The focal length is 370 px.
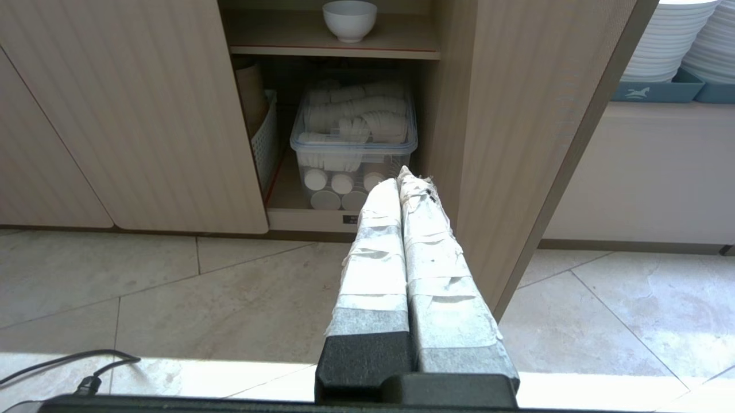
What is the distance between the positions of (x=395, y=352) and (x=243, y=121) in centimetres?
75.6

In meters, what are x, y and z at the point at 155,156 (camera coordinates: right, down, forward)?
(-0.472, -0.109, 0.816)

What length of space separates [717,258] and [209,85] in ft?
4.476

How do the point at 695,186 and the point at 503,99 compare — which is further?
the point at 695,186

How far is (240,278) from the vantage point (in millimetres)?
938

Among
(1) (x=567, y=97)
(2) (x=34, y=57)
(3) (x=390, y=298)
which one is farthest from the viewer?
(2) (x=34, y=57)

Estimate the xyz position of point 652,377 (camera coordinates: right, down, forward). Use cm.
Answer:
(61.7, 37.5, 79.8)

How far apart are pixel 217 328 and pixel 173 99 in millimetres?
502

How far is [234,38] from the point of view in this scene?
2.685 ft

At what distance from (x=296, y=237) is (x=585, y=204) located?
0.771 meters

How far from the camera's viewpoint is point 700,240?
1.029 m

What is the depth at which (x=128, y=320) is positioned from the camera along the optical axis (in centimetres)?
85.2

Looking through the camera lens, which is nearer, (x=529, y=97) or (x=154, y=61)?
(x=529, y=97)

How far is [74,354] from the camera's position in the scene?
79.2 centimetres

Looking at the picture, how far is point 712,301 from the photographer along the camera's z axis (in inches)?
36.68

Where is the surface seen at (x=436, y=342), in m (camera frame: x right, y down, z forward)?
(0.013, 0.026, 0.071)

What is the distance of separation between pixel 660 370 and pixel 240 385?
905 mm

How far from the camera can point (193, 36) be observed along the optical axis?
25.05 inches

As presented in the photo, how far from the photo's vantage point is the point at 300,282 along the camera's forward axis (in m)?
0.930

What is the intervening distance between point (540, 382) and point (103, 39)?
1076 mm

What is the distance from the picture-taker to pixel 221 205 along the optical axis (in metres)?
0.919

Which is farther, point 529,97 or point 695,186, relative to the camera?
point 695,186

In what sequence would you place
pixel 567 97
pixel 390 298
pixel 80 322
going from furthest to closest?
pixel 80 322 → pixel 567 97 → pixel 390 298
